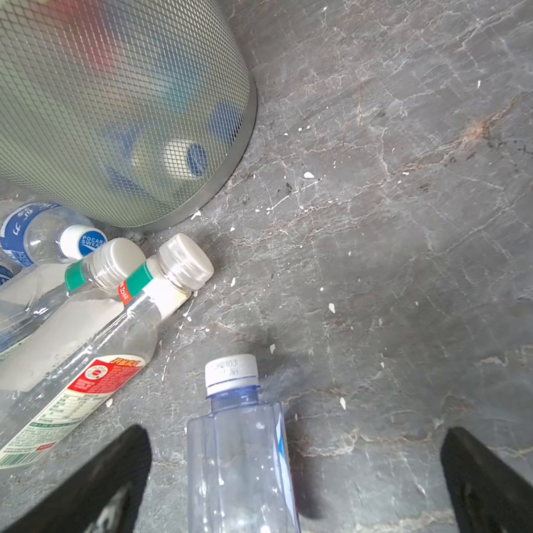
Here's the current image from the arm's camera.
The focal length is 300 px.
Would a straight-line move of 40 mm from the gripper's fingertips be too short to reach the white cap located at (231,372)?
a. Yes b. No
Answer: a
what's the camera-frame offset from the white cap located at (231,372) to the blue-labelled bottle located at (240,484) (left/right, up/down, forward/back)?
a. 10 mm to the right; 43 mm up; 27 mm back b. 10 mm to the right; 43 mm down; 27 mm back
Answer: b
